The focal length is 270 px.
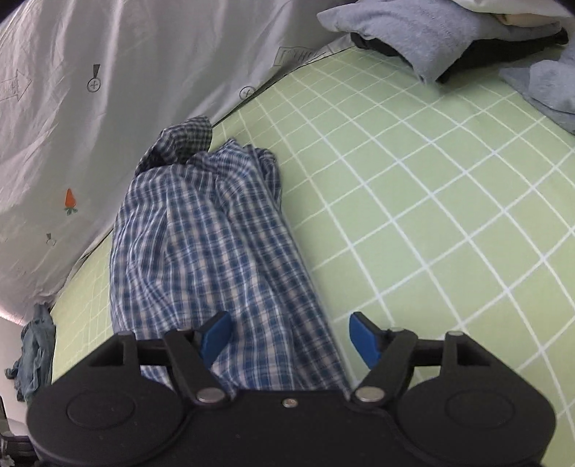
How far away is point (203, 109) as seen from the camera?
45.2 cm

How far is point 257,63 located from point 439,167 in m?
0.38

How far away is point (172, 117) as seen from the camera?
45.7 centimetres

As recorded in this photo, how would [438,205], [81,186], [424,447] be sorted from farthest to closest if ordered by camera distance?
[81,186] > [438,205] > [424,447]

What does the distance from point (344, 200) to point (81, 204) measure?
62.0 cm

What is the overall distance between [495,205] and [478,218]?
15 millimetres

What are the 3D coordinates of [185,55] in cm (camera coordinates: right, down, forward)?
(-17.9, -31.3, 37.7)

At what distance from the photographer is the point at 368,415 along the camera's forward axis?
4.6 cm

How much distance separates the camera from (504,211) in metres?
0.12

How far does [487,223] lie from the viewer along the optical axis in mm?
128

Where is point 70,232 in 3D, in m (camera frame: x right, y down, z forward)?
(-0.558, -0.012, 0.537)

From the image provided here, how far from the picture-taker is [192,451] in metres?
0.04

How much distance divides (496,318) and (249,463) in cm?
13.0

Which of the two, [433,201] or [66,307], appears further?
[66,307]

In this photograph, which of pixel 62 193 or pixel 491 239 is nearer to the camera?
pixel 491 239

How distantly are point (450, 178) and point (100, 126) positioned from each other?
0.58 m

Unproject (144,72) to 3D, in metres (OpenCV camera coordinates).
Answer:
(-0.256, -0.292, 0.376)

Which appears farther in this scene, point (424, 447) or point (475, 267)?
point (475, 267)

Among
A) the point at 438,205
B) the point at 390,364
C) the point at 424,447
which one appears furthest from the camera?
the point at 438,205

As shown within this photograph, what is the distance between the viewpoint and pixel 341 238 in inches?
7.07

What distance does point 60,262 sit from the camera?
56.9cm

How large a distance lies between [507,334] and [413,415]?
0.10m

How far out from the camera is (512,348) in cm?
8.9
